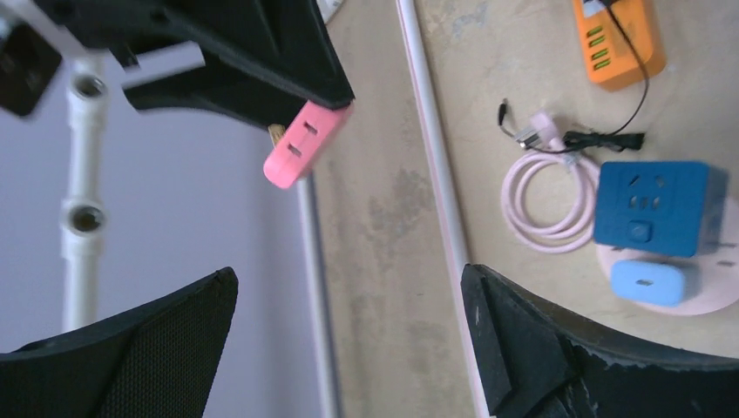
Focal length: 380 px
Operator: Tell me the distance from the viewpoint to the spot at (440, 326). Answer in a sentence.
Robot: That's 49.7 centimeters.
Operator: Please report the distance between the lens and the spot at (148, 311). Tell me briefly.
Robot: Roughly 9.5 centimeters.
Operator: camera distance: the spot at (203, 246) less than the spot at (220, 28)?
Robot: No.
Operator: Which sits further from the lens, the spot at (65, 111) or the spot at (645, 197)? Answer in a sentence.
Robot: I think the spot at (65, 111).
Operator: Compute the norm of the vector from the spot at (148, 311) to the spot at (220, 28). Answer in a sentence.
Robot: It comes to 12.0 centimeters.
